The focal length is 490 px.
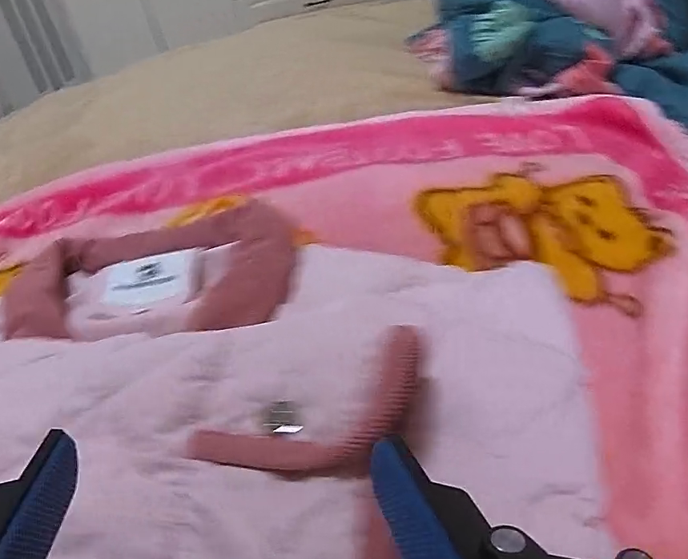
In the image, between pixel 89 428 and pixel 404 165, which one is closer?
pixel 89 428

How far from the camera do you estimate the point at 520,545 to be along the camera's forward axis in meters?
0.075

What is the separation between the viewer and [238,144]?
1.904 feet

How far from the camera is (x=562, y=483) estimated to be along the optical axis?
0.176 metres

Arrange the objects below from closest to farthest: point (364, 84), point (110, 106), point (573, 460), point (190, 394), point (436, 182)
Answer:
point (573, 460), point (190, 394), point (436, 182), point (364, 84), point (110, 106)

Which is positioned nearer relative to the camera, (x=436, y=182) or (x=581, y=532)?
(x=581, y=532)

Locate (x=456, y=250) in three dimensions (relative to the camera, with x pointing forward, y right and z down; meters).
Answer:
(0.379, 0.089, -0.023)

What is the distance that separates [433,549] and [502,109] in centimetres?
58.4

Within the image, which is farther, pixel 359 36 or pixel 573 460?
pixel 359 36

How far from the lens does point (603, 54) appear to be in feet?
1.883

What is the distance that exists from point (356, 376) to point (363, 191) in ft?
0.926

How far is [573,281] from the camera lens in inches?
13.14

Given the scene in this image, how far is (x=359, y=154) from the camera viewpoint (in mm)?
517

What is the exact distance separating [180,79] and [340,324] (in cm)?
99.2

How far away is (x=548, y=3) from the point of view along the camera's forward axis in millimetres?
607

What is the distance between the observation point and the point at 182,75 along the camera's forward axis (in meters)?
1.047

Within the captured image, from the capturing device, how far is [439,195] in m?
0.435

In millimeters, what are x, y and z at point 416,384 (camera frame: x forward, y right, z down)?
(217, 34, 46)

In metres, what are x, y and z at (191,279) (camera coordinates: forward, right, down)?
(0.351, -0.112, -0.001)

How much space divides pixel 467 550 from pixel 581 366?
0.176 metres

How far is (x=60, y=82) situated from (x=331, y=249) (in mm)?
3156

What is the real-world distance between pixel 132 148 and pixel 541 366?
2.278 ft

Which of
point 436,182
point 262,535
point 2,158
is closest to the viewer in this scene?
point 262,535
